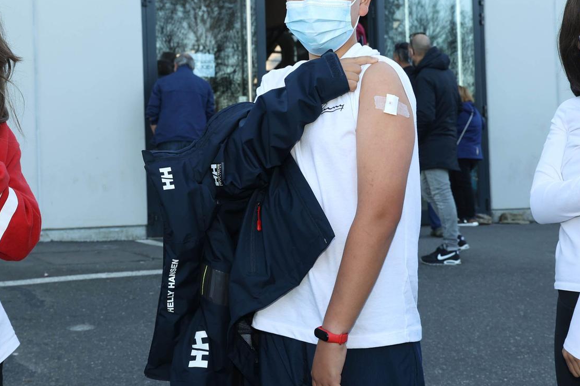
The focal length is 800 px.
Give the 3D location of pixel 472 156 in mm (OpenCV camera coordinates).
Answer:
(2357, -480, 10549)

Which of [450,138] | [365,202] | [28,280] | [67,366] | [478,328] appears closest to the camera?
[365,202]

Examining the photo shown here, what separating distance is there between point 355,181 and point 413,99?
26cm

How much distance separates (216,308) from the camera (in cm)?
195

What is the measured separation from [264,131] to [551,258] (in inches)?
260

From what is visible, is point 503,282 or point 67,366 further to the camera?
point 503,282

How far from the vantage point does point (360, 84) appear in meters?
1.87

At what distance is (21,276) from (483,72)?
7162mm

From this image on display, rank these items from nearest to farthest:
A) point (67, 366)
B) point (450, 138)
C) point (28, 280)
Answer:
point (67, 366), point (28, 280), point (450, 138)

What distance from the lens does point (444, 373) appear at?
445 cm

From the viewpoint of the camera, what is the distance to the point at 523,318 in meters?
5.60

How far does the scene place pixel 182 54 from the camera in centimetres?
870

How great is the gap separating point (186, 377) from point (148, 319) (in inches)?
135

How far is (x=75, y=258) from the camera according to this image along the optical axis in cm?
750

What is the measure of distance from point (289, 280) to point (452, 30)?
9.77 m

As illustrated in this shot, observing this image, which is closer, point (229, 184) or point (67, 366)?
point (229, 184)

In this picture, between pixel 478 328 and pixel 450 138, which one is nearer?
pixel 478 328

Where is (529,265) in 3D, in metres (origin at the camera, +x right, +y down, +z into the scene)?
(2.19, 0.66, 7.53)

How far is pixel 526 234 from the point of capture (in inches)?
382

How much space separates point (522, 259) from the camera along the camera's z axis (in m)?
7.81

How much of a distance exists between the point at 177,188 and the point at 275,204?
0.24 m

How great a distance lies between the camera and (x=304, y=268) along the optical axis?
6.07ft

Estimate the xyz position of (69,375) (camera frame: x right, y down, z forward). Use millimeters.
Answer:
(-1167, 965, 4204)
